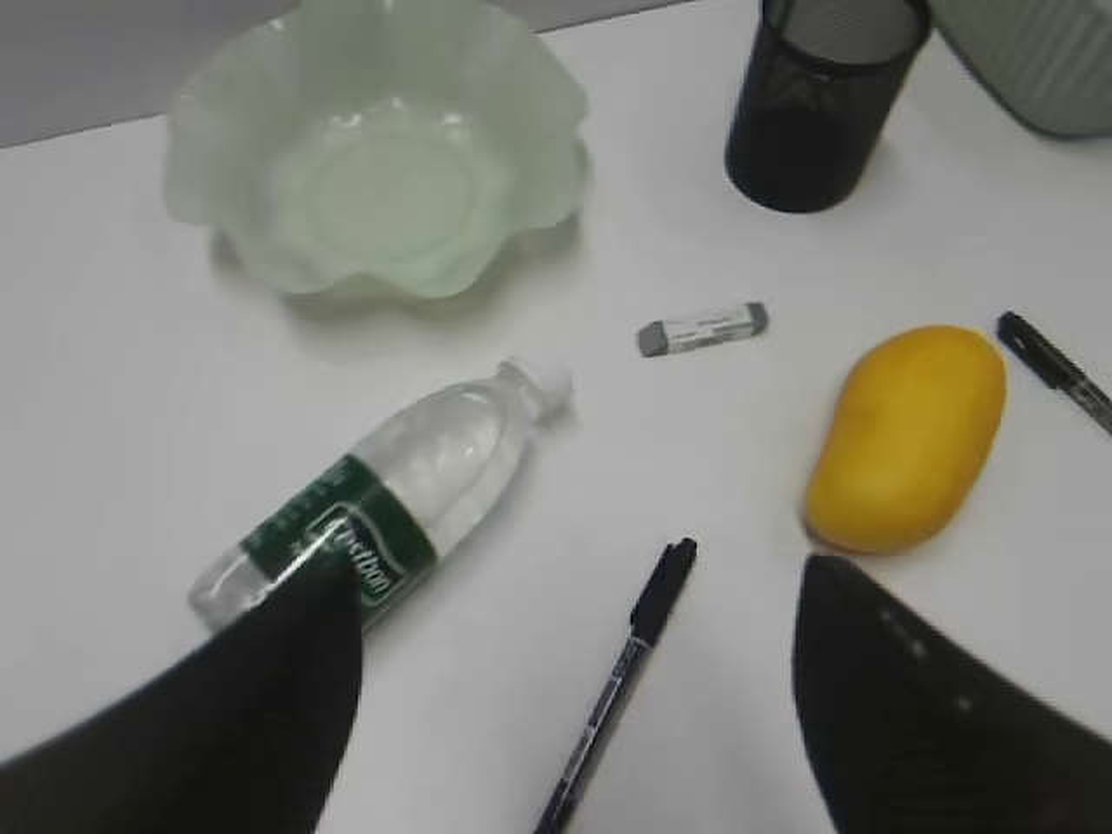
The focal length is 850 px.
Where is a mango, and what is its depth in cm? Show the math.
Pixel: (921, 403)
Endpoints: (869, 552), (949, 327)
Size in the image = √((949 − 869)² + (552 − 327)²) = 239 px
True size ≈ 10.5 cm
Distance = focal length × true size ÷ size in the image = 850 × 10.5 ÷ 239 = 37.3 cm
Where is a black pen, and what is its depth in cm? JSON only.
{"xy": [666, 582], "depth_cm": 36.1}
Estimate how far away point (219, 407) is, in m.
0.411
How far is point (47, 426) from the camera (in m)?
0.407
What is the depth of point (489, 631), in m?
0.360
